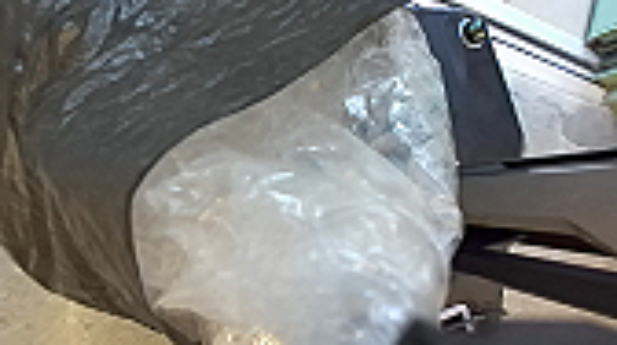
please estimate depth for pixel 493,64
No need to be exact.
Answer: Roughly 58 centimetres
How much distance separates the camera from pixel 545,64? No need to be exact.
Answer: Roughly 107 centimetres
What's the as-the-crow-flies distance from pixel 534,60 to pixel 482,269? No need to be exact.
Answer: Roughly 111 centimetres
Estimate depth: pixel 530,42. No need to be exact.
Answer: Roughly 104 centimetres
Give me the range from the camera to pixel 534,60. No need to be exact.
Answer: Roughly 105 centimetres
